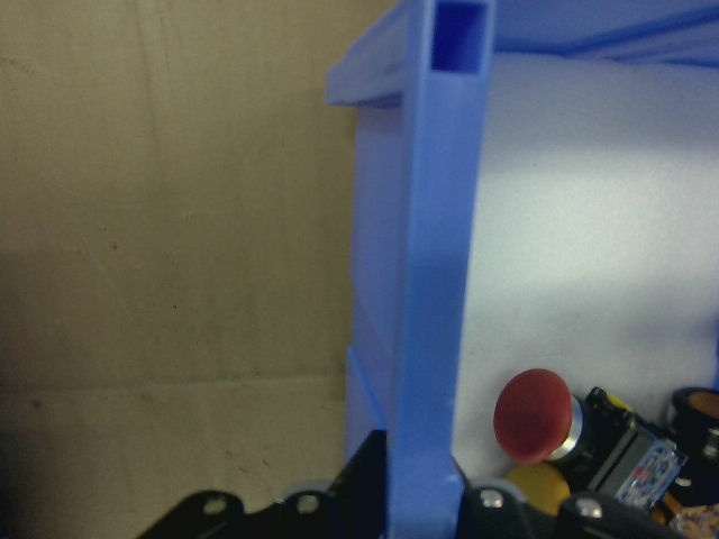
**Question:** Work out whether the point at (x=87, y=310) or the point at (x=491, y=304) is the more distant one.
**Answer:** point at (x=87, y=310)

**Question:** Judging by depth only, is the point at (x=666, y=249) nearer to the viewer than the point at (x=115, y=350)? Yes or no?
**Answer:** Yes

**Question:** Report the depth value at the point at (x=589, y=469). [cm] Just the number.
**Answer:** 20.6

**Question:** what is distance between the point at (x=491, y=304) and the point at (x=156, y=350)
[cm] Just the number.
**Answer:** 17.1

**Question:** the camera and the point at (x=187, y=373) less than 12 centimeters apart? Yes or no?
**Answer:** No

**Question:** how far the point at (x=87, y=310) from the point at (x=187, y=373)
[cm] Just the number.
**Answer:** 5.9

